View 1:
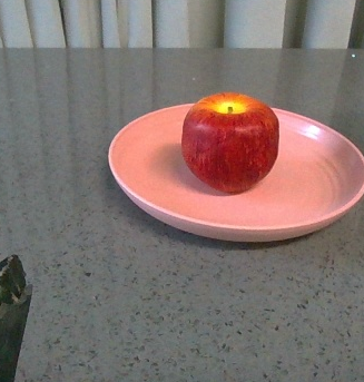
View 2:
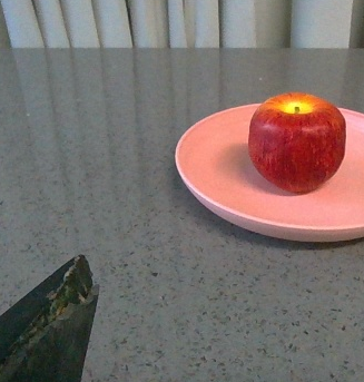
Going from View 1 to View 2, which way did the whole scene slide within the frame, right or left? right
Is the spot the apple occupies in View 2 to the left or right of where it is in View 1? right
